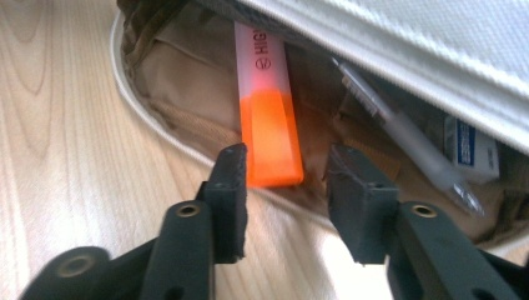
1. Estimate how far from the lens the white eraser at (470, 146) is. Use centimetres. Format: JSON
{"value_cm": 12.1}
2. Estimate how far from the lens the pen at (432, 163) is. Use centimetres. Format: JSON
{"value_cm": 12.1}
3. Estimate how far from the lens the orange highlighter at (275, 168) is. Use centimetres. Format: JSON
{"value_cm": 9.6}
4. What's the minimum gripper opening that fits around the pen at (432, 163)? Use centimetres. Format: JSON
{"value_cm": 1.1}
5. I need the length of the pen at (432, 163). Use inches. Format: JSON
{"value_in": 3.7}
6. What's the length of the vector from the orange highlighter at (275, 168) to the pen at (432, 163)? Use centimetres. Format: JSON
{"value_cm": 7.6}
